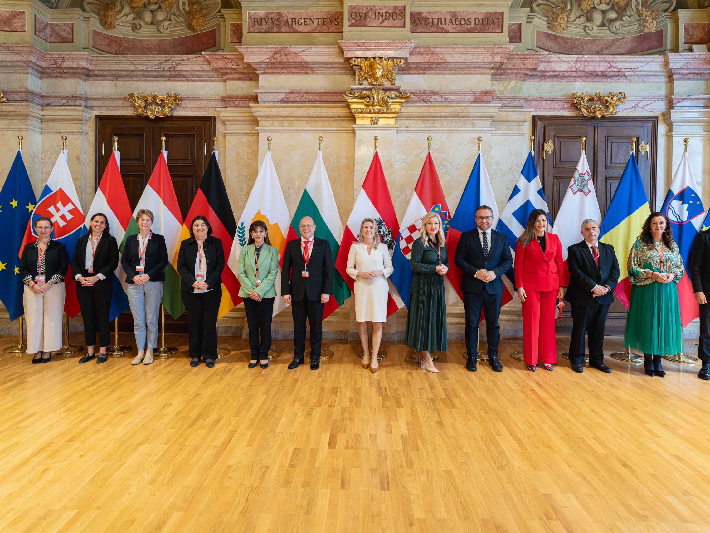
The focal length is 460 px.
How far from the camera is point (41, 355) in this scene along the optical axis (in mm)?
5319

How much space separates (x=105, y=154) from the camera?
266 inches

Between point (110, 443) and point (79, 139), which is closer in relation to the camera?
point (110, 443)

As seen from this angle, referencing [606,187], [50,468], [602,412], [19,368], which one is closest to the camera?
[50,468]

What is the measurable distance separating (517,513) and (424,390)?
193 centimetres

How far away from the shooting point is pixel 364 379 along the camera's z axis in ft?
15.1

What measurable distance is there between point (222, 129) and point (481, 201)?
376 cm

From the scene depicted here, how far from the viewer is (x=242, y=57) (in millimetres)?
6321

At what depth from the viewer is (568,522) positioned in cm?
225

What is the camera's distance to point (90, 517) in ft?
7.70

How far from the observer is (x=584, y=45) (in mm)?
6675

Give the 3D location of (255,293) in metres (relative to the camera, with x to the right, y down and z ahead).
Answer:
(-1.04, 0.28, 4.89)

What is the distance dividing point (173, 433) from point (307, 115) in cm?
439

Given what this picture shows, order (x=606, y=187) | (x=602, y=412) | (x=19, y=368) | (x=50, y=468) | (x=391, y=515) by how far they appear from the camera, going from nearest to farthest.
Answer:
(x=391, y=515), (x=50, y=468), (x=602, y=412), (x=19, y=368), (x=606, y=187)

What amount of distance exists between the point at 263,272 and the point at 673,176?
16.0 ft

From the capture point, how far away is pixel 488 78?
237 inches

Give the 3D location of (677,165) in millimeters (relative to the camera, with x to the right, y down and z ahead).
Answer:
(4496, -1410, 6276)

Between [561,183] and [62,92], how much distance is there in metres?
7.11

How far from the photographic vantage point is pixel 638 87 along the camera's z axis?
6293 millimetres

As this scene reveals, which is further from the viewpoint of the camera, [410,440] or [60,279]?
[60,279]

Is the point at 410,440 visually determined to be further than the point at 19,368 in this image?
No

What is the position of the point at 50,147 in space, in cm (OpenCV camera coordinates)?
(-427, -167, 666)

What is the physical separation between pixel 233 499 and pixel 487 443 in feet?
5.55
